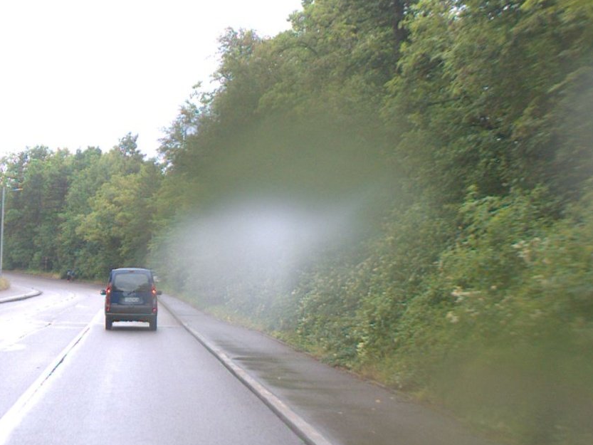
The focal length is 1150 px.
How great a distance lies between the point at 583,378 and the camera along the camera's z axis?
36.9 ft

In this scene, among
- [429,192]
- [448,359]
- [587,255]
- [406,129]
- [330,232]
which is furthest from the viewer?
[330,232]

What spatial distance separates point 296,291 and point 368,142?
6138 millimetres

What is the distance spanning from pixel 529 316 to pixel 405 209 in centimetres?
891

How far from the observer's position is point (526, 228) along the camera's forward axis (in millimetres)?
13663

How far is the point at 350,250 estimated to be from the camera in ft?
75.3

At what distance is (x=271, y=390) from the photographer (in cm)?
1468

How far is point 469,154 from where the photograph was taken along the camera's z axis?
16.9 metres

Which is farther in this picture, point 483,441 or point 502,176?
point 502,176

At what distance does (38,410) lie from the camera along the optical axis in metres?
12.6

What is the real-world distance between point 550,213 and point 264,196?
93.6ft

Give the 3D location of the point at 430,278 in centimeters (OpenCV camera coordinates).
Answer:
(190, 77, 1670)

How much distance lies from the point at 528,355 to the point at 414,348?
496 centimetres

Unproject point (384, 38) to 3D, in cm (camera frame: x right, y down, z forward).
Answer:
(161, -327, 2199)

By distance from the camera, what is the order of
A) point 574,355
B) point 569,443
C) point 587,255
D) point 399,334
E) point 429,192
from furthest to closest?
point 429,192
point 399,334
point 587,255
point 574,355
point 569,443

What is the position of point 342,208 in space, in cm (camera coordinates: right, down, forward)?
(101, -29, 2619)

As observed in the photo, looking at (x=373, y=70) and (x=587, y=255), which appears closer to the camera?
(x=587, y=255)

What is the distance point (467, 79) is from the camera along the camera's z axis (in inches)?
619

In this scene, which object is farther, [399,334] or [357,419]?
[399,334]

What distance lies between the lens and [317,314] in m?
23.9

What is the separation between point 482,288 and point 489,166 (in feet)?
9.75

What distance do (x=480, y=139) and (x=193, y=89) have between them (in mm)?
50837

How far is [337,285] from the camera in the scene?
69.8 feet
